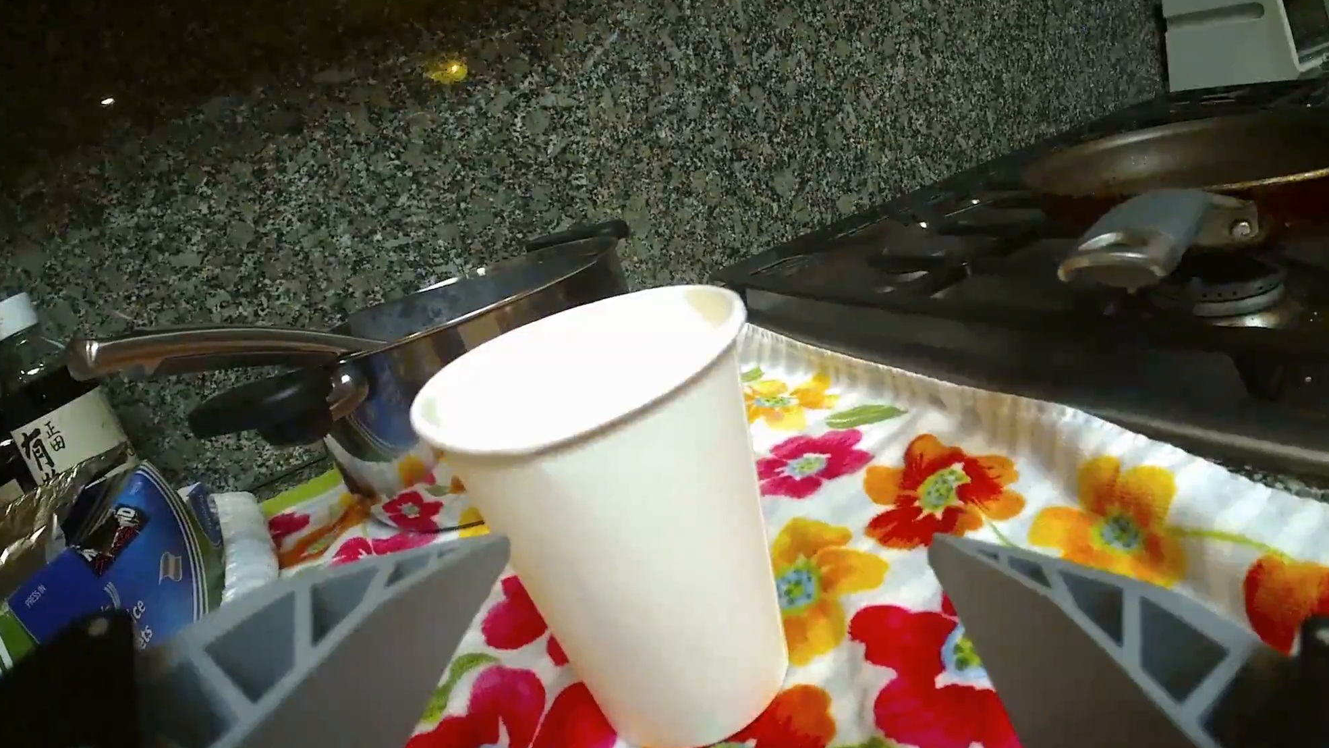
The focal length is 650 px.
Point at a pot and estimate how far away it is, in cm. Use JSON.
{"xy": [348, 394], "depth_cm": 28.3}
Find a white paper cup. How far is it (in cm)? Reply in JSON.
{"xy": [594, 427], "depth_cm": 12.1}
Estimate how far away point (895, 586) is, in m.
0.204
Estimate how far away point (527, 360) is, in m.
0.186
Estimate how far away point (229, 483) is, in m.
0.484
